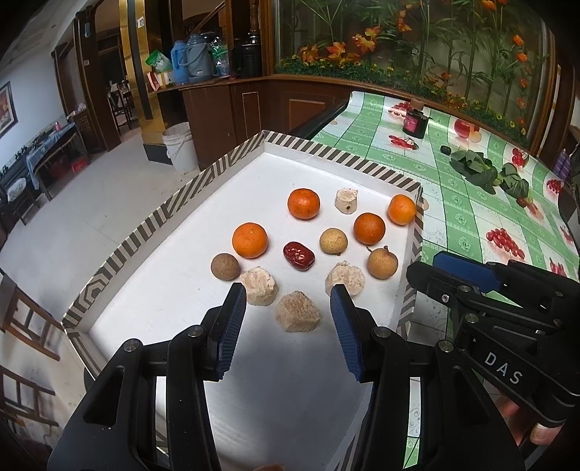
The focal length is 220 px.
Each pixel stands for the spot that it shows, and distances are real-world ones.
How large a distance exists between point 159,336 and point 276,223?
0.15 m

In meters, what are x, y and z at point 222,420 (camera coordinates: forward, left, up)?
(0.108, 0.044, -0.123)

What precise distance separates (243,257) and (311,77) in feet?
4.15

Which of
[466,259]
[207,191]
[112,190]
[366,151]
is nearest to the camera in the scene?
[466,259]

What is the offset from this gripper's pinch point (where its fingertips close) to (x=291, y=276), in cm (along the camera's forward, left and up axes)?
(5.4, -0.4, 0.2)

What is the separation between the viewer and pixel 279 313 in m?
0.15

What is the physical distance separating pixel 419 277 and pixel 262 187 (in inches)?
7.66

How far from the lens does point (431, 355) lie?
2.45 inches

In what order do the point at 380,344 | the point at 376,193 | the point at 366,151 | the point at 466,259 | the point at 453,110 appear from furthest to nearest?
the point at 453,110 → the point at 366,151 → the point at 376,193 → the point at 466,259 → the point at 380,344

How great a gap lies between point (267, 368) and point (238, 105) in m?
1.44

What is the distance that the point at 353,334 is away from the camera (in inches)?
3.06

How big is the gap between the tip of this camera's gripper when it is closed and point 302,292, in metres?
0.04

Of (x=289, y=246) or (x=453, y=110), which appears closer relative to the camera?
(x=289, y=246)

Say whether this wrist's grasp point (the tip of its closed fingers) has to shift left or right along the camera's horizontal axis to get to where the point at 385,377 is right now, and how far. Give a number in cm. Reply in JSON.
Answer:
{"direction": "right", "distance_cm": 3.0}

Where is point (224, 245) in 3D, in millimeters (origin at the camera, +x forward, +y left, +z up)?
(201, 58, -7)

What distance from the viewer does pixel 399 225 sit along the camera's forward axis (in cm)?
22.8

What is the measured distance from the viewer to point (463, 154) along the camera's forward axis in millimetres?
340

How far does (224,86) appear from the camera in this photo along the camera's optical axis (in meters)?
1.08

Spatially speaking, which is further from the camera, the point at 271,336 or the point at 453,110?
the point at 453,110

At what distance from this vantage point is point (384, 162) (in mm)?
330

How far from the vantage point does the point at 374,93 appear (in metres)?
0.95

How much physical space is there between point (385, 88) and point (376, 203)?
1112mm

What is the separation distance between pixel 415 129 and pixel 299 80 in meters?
0.96

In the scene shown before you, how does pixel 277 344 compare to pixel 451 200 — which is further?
pixel 451 200

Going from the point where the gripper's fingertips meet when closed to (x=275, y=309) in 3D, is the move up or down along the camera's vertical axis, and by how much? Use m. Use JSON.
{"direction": "down", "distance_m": 0.021}

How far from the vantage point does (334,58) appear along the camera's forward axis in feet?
3.09

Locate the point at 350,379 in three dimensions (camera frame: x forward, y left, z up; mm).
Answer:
(129, -44, -100)
